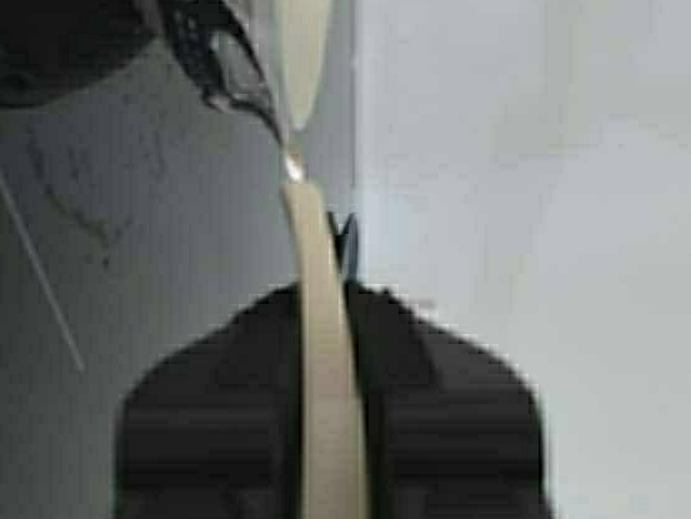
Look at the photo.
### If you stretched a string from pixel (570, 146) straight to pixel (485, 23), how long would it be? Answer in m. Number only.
0.14

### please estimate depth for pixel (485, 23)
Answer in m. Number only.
0.71

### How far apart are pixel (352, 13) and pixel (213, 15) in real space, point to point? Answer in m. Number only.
0.57

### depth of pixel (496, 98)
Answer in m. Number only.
0.74

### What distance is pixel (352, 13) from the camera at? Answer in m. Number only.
0.69

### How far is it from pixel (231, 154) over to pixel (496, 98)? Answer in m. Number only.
0.47

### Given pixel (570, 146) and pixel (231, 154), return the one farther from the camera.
pixel (570, 146)

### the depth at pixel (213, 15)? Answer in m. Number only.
0.14

